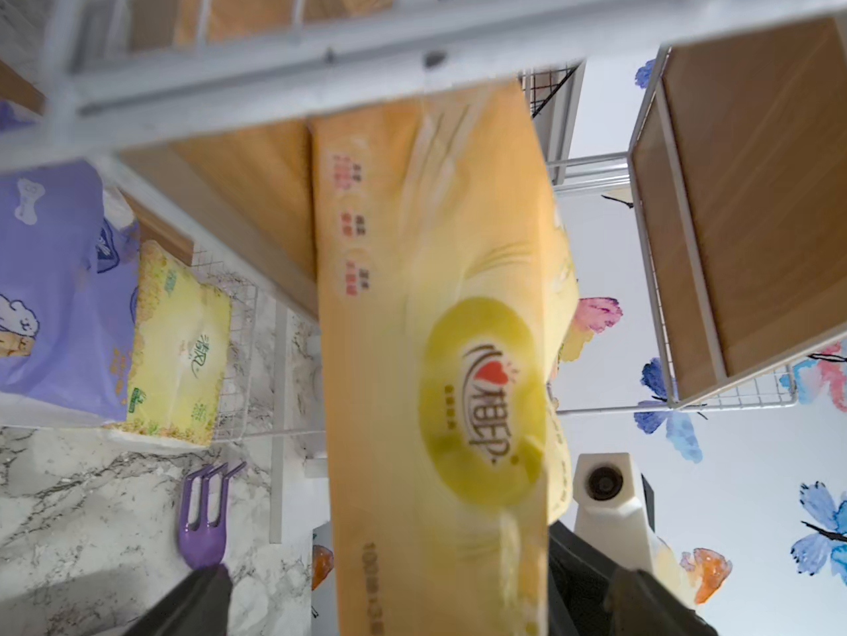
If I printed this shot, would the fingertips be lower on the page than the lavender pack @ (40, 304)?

yes

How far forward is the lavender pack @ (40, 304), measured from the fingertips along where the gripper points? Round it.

14 centimeters

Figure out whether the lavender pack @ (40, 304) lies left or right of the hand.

left

